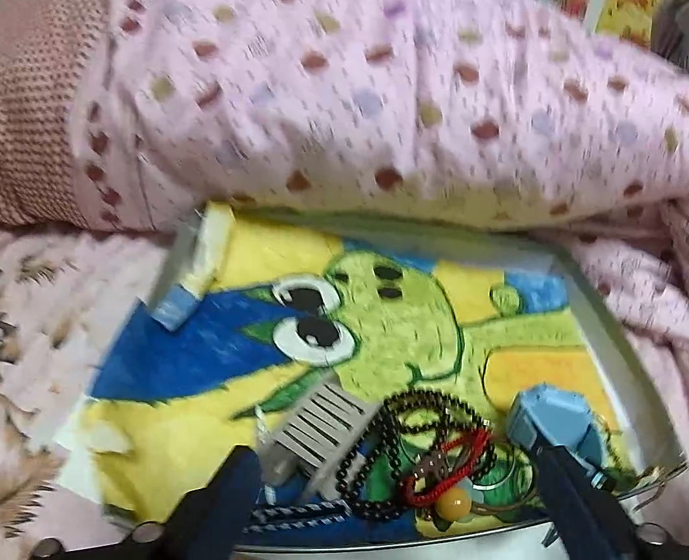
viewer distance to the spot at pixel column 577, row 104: 23 cm.
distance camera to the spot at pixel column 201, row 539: 7 cm.
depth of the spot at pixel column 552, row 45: 26 cm.
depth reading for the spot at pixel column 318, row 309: 29 cm.
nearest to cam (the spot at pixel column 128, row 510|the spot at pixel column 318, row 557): The spot at pixel column 128, row 510.
